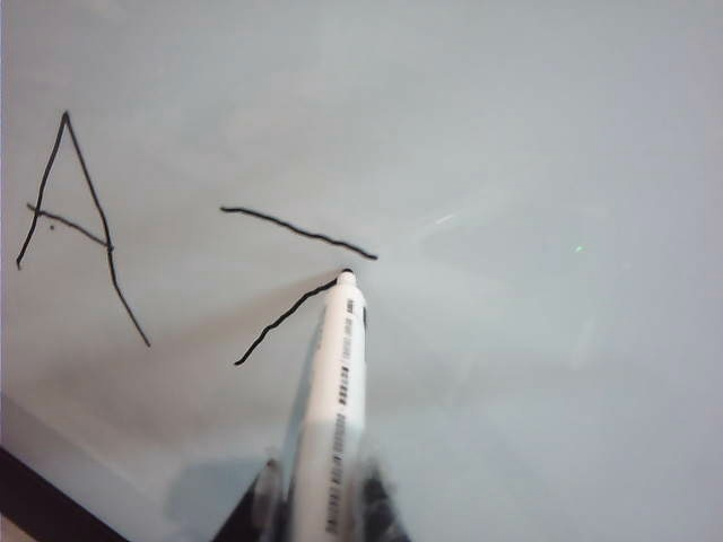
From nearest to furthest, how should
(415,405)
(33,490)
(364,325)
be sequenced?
1. (364,325)
2. (415,405)
3. (33,490)

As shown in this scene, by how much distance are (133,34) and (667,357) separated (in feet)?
0.697

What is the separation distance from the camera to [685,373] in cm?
15.6

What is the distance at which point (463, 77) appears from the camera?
14.8cm

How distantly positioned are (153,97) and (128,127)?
0.021 metres

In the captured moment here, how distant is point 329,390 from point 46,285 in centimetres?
24.7

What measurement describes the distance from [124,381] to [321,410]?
23.4 cm

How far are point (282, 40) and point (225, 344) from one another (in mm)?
141

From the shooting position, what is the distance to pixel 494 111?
0.486ft

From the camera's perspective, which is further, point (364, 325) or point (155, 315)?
point (155, 315)

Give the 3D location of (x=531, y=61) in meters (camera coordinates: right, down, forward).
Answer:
(0.044, -0.056, 0.139)

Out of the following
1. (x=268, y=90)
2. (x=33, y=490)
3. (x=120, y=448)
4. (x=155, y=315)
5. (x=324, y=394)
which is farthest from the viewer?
(x=33, y=490)

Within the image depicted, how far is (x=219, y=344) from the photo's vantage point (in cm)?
24.8

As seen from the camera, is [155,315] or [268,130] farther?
[155,315]

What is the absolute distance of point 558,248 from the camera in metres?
0.156

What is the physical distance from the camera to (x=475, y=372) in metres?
0.189

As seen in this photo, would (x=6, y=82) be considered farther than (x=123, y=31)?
Yes

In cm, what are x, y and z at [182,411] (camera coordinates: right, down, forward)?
(-10.4, 8.0, 29.0)

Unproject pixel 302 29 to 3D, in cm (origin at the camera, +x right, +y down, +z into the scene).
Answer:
(-2.1, -7.5, 16.2)

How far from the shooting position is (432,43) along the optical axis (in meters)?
0.147

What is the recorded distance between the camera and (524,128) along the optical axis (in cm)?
14.7

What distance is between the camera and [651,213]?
5.58 inches

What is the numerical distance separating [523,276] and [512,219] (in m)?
0.019
